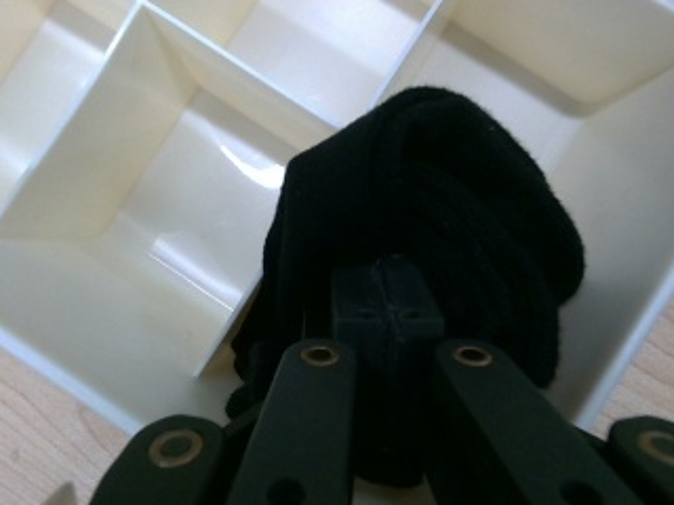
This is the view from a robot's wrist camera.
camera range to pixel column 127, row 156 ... 131 millimetres
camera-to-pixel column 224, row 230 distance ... 146 millimetres
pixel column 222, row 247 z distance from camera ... 146 millimetres
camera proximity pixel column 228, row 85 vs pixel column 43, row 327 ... Pixel column 43, row 327
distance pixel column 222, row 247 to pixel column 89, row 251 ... 39 millimetres
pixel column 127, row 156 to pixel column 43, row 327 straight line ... 67 millimetres
